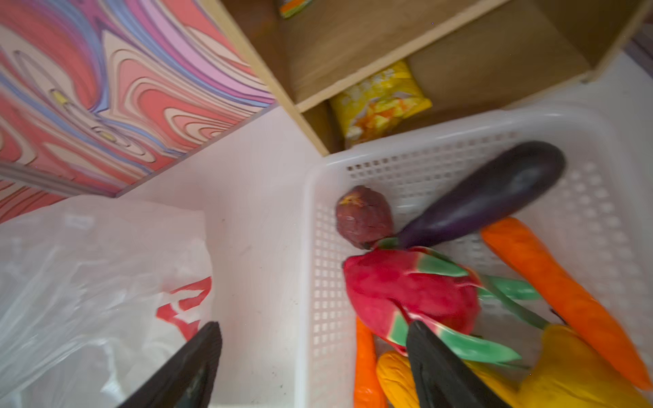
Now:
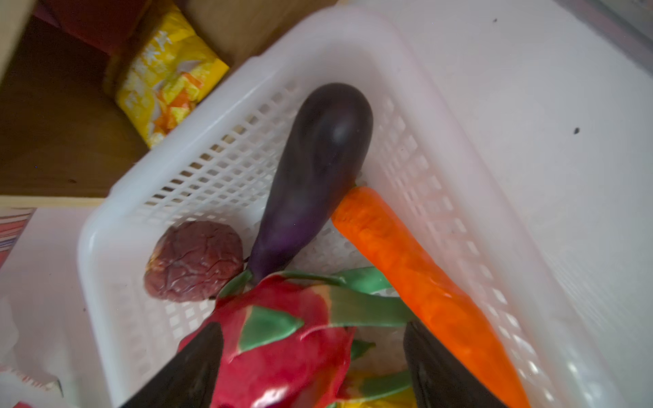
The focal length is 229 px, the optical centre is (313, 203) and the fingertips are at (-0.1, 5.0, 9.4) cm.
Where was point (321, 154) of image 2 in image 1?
[515, 180]
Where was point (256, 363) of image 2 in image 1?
[426, 284]
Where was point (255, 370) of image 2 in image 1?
[424, 288]
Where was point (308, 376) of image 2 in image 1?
[457, 311]
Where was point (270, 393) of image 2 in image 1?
[432, 307]
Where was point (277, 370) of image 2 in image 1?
[439, 295]
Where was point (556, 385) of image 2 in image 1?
out of view
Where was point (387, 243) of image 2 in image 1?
[541, 256]
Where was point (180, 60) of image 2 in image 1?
[396, 89]
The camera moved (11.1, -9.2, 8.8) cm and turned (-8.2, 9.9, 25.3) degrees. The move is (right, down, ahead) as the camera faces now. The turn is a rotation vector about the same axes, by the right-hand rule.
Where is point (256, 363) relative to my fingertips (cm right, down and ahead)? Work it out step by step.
In image 1: (426, 284)
Lens distortion: small
Corrected for the turn = (426, 284) rotated by (8.2, -9.9, -25.3) degrees = (393, 203)
Parallax in y = 203 − 363 = -160 px
Pixels from centre = 203 − 203 = 0 px
Depth = (focal length × move down − pixels from centre × move ahead) / parallax = (229 × (-9.2) − 0 × 8.8) / (-160) = (-2106.8 − 0) / (-160) = -2106.8 / (-160) = 13.2 cm
Right of the camera ≈ -3.3 cm
Down from the camera ≈ 8.7 cm
Offset = (right, down, depth) − fingertips = (-3.3, 8.7, 13.2) − (-0.1, 5.0, 9.4) = (-3.2, 3.7, 3.8) cm
Between the fingers? no
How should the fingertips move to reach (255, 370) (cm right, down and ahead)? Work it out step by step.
In image 1: (424, 288)
Lens distortion: small
Corrected for the turn = (424, 288) rotated by (8.2, -9.9, -25.3) degrees = (393, 207)
Parallax in y = 207 − 370 = -163 px
Pixels from centre = 207 − 203 = 4 px
Depth = (focal length × move down − pixels from centre × move ahead) / parallax = (229 × (-9.2) − 4 × 8.8) / (-163) = (-2106.8 − 35.2) / (-163) = -2142 / (-163) = 13.1 cm
Right of the camera ≈ -3.3 cm
Down from the camera ≈ 9.0 cm
Offset = (right, down, depth) − fingertips = (-3.3, 9.0, 13.1) − (-0.1, 5.0, 9.4) = (-3.2, 4.0, 3.7) cm
Between the fingers? no
